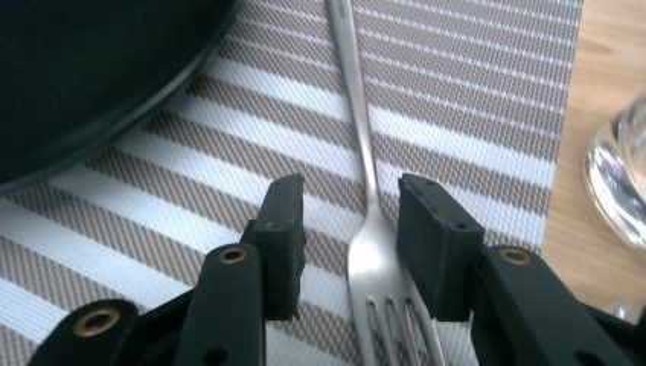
Query: Depth to the point at (x=75, y=116), please.
Result: The estimated depth of the point at (x=75, y=116) from the camera is 12.7 cm.
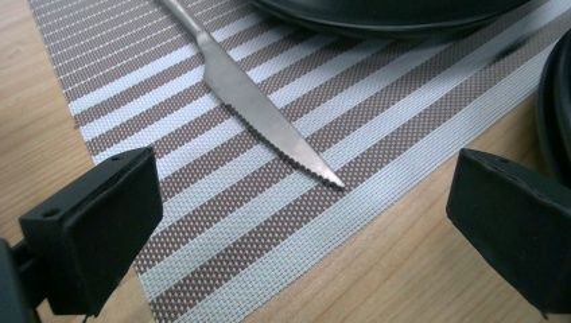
Query: Depth to the point at (x=131, y=174), please.
Result: The estimated depth of the point at (x=131, y=174) from the camera is 7.1 cm.
